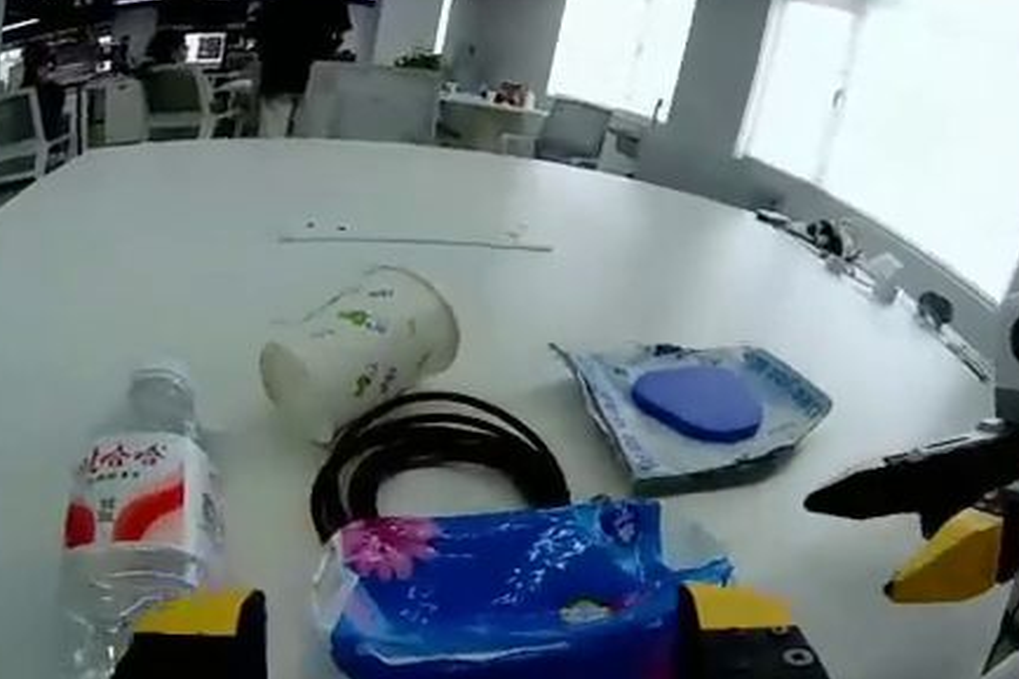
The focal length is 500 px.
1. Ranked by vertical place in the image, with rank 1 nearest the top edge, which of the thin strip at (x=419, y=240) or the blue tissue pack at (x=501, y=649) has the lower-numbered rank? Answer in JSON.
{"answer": "the thin strip"}
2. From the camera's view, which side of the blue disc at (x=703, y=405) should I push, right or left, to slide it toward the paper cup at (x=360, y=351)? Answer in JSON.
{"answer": "right"}
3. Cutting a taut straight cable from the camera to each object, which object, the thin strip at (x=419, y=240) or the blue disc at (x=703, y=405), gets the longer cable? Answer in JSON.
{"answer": "the thin strip"}
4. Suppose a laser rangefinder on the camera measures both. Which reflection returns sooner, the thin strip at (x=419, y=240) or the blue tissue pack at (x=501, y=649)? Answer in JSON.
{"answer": "the blue tissue pack"}
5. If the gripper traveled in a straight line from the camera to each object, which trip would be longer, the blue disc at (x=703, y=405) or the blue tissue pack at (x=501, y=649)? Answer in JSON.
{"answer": "the blue disc"}
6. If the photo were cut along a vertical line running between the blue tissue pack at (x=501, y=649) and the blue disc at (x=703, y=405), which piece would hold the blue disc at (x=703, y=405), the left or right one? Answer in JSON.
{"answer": "right"}
